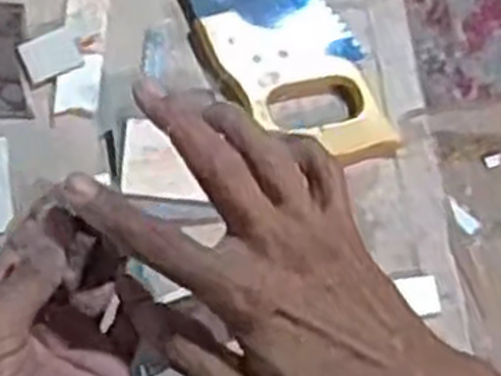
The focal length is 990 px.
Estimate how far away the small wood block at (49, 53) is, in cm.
73.3
